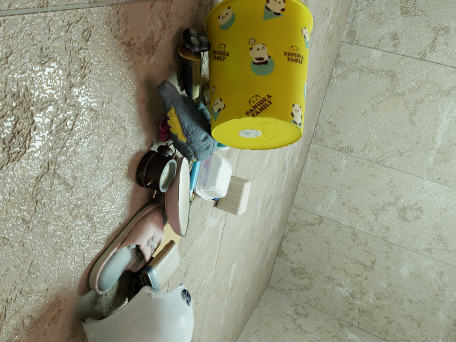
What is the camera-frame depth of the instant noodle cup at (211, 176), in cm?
126.4
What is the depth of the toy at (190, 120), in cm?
95.7
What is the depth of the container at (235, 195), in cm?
150.7
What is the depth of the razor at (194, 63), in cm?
91.2
